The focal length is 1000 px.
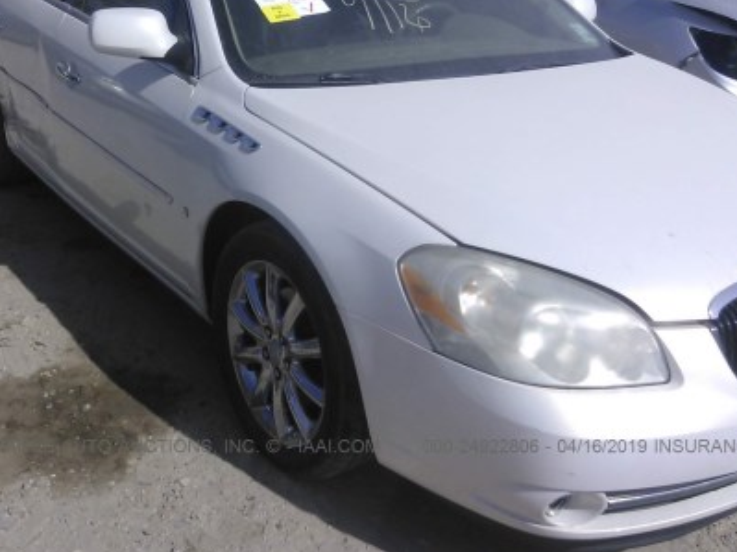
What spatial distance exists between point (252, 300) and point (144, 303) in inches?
52.7

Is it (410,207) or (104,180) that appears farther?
(104,180)

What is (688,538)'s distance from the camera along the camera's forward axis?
284cm

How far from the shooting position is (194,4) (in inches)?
128

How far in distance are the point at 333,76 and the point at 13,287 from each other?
191cm

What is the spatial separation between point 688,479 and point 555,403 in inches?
15.8

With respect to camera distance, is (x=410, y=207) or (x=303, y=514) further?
(x=303, y=514)

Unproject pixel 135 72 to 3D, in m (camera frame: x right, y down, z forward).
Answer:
(-0.79, -0.69, 3.41)

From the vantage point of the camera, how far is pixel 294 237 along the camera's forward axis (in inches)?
105

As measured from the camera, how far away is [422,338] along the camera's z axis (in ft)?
7.66

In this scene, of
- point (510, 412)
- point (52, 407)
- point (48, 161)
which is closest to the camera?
point (510, 412)

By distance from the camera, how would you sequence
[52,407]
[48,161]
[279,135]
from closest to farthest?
1. [279,135]
2. [52,407]
3. [48,161]

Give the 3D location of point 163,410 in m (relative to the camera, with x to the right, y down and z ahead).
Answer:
(-0.68, 0.45, 3.39)

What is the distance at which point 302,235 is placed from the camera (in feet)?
8.59

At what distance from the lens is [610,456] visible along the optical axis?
7.35 feet

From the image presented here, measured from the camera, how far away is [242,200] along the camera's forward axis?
2.85 m

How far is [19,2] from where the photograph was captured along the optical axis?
449cm

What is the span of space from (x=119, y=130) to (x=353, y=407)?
1.50m

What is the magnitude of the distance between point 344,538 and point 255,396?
0.51 m

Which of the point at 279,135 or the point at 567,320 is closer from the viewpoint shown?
the point at 567,320

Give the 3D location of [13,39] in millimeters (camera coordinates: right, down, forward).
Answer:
(-1576, -1053, 4460)

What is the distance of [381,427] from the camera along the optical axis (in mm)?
2517

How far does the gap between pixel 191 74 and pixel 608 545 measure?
6.19 feet
